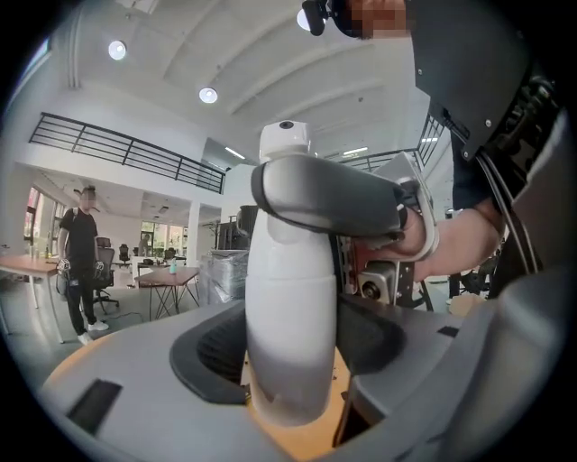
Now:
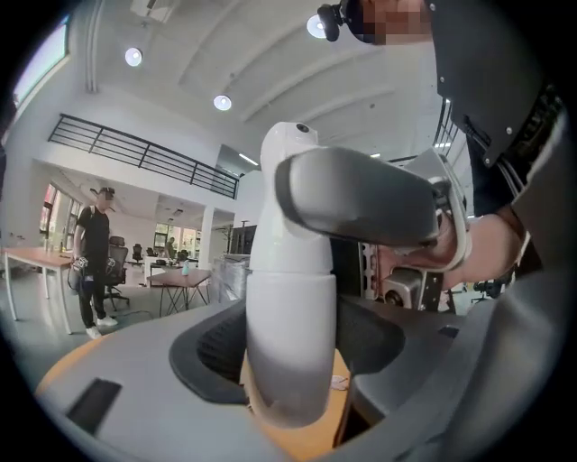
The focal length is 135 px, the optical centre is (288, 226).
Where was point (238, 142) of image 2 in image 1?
[224, 135]
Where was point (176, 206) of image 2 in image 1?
[161, 203]
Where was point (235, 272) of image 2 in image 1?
[223, 267]
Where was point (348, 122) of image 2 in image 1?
[336, 116]
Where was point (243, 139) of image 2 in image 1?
[230, 132]
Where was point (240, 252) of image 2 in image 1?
[228, 247]
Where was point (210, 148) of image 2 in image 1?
[195, 142]
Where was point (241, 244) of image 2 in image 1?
[228, 240]
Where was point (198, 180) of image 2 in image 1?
[184, 175]
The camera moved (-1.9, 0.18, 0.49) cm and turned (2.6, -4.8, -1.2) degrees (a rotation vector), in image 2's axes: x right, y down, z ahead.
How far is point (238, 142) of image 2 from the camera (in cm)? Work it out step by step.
Same point in image 1: (224, 135)
Lens distortion: too large to triangulate
Depth by eye ~ 586.3 cm
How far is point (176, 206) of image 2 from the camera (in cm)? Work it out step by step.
Same point in image 1: (161, 203)
Lens distortion: too large to triangulate
Depth by eye ~ 479.8 cm
